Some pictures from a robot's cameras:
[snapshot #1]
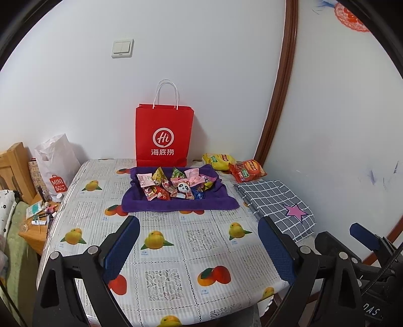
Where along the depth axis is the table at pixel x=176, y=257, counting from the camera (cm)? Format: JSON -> {"answer_cm": 34.0}
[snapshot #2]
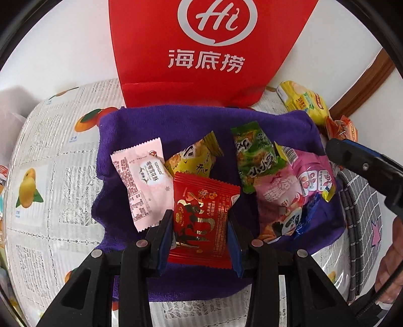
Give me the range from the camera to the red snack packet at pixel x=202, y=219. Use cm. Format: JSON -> {"answer_cm": 10.2}
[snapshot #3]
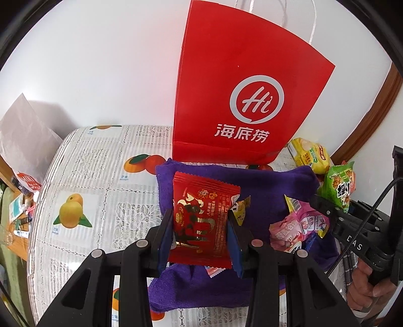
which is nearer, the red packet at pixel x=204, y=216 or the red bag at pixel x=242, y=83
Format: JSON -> {"answer": "red packet"}
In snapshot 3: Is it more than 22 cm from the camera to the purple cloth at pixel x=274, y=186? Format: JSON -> {"answer": true}
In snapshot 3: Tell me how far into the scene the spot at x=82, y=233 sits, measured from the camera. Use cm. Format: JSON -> {"answer_cm": 17.9}
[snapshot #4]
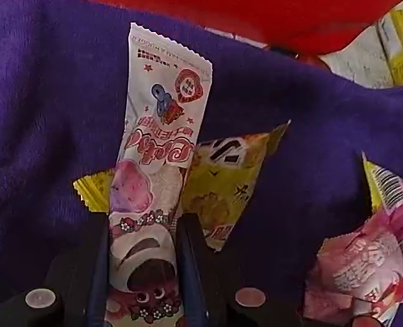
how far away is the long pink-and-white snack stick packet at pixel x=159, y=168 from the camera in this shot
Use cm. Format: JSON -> {"answer_cm": 12.2}
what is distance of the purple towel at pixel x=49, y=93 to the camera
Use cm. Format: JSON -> {"answer_cm": 15.9}
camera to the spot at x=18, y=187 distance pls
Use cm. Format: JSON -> {"answer_cm": 12.2}
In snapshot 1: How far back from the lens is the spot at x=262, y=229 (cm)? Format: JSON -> {"answer_cm": 10.4}
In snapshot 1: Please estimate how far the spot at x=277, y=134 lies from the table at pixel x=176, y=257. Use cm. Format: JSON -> {"answer_cm": 80.0}
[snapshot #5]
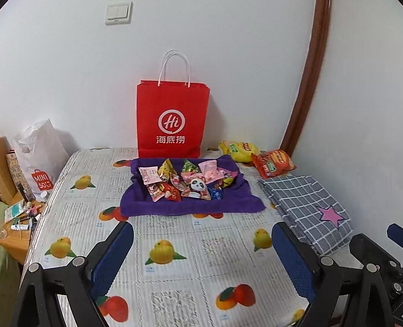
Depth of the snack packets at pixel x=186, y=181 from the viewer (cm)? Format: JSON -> {"answer_cm": 50.4}
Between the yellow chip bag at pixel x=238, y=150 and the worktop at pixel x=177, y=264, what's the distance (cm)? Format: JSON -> {"answer_cm": 49.4}
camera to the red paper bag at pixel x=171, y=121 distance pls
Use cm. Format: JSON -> {"answer_cm": 56.0}
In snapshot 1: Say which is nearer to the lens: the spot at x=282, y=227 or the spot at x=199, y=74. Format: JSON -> {"answer": "spot at x=282, y=227"}
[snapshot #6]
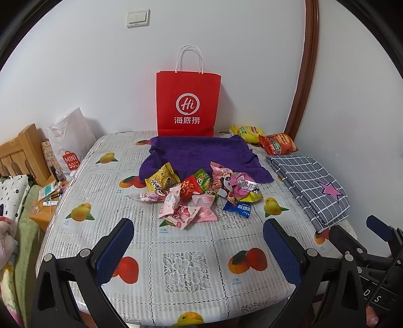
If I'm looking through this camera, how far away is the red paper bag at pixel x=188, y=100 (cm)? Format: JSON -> {"answer_cm": 50.2}
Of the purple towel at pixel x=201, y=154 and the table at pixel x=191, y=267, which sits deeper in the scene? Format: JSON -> {"answer": "purple towel"}
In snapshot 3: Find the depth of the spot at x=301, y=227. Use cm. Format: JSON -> {"answer_cm": 20.3}
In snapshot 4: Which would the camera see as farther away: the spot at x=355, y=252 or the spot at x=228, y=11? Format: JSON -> {"answer": "spot at x=228, y=11"}
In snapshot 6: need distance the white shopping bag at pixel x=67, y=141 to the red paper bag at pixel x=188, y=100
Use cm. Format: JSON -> {"answer_cm": 51.5}
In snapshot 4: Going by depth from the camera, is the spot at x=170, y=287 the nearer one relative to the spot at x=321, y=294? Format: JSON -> {"answer": true}
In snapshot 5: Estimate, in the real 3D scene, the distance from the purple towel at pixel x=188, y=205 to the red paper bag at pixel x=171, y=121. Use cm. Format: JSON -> {"answer_cm": 27.2}
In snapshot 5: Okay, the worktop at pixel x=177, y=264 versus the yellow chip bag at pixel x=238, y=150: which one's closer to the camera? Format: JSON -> {"answer": "worktop"}
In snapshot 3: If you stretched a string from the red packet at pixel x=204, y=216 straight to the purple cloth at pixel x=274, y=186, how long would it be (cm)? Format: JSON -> {"answer_cm": 23.5}
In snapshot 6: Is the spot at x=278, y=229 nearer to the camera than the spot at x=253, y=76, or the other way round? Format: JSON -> {"answer": "spot at x=278, y=229"}
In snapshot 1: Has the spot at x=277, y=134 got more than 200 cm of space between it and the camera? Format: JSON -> {"answer": false}
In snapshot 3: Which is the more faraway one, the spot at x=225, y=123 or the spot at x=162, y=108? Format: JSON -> {"answer": "spot at x=162, y=108"}
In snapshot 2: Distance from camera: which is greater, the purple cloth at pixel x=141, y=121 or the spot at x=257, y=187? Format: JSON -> {"answer": "purple cloth at pixel x=141, y=121"}
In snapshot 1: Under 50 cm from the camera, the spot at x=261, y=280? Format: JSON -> {"answer": true}
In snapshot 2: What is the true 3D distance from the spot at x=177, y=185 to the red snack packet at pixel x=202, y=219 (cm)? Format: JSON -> {"answer_cm": 3.2}
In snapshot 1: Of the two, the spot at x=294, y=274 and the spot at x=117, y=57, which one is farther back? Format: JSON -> {"answer": "spot at x=117, y=57"}
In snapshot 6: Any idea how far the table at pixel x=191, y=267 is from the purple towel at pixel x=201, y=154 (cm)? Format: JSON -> {"answer_cm": 37.2}
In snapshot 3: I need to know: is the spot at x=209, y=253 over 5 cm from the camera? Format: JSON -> {"answer": true}
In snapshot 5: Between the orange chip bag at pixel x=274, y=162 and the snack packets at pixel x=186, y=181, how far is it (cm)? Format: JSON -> {"answer_cm": 35.8}
